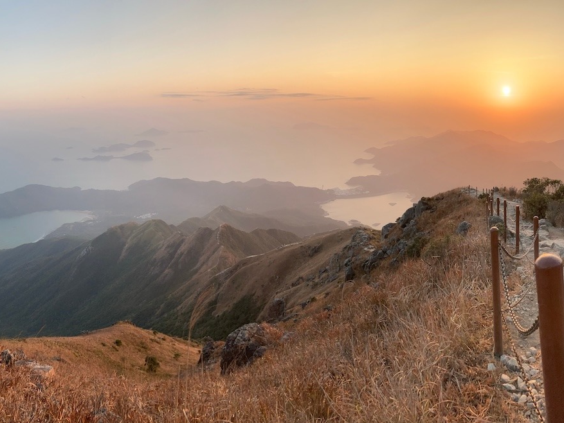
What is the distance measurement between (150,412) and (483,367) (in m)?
4.14

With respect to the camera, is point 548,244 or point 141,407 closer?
point 141,407

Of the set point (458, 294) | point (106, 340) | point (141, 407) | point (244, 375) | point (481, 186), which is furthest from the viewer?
point (106, 340)

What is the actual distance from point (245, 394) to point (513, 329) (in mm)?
3947

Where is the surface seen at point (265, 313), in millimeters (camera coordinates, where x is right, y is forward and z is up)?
(-2204, 55309, -14769)

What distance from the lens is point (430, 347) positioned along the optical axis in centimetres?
450

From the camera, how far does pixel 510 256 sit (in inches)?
213

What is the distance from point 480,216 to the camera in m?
18.5

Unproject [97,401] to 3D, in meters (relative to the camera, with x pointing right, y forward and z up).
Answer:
(-2.48, 5.47, -2.59)

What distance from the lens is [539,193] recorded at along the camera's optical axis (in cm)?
2188

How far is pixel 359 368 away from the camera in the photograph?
4.77 metres

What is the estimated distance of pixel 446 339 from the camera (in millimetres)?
4648

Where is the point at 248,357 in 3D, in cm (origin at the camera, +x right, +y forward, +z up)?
(-154, 1863, -707)

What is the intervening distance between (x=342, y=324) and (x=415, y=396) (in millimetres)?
4518

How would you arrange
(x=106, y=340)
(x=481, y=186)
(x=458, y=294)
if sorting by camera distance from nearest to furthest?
1. (x=458, y=294)
2. (x=481, y=186)
3. (x=106, y=340)

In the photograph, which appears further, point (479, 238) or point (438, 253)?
point (438, 253)

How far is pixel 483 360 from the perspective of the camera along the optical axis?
4.48 meters

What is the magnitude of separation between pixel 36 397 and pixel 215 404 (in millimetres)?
2503

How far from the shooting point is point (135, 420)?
4443 mm

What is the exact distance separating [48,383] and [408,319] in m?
6.64

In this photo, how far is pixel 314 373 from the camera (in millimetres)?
4855

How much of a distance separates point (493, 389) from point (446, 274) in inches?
155
